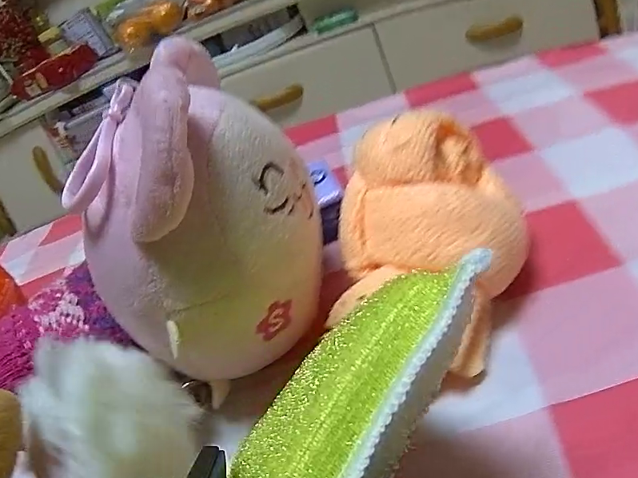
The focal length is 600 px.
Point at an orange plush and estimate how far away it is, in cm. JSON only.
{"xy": [427, 197], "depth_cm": 19.5}
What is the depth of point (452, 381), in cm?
18.9
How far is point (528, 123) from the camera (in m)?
0.298
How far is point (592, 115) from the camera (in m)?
0.281
